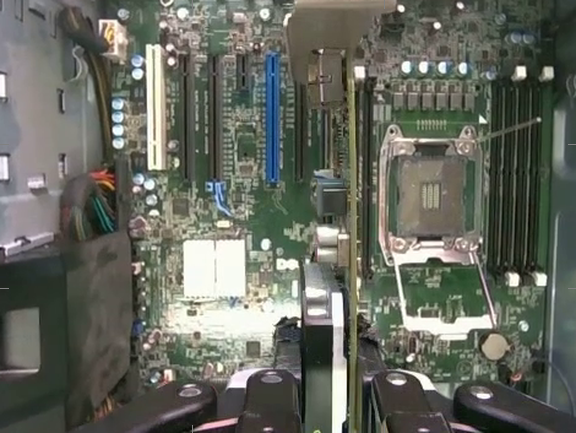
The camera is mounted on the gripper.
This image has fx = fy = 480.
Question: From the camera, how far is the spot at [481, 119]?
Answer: Its depth is about 34.6 cm.

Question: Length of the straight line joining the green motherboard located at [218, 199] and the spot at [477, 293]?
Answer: roughly 20.4 cm

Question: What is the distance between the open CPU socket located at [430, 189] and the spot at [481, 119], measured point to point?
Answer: Approximately 6.3 cm.

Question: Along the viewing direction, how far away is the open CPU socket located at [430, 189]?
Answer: About 35.1 cm.

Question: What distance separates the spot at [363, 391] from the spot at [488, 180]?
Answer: ~27.8 cm

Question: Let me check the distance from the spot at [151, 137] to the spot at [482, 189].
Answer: Around 24.2 cm, point to point.

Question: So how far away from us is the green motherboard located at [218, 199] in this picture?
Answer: It's roughly 33.8 cm from the lens.

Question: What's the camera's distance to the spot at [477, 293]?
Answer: About 36.1 cm from the camera.

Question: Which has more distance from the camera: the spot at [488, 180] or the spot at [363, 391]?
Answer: Farther: the spot at [488, 180]

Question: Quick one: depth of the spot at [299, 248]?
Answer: Its depth is about 35.6 cm.

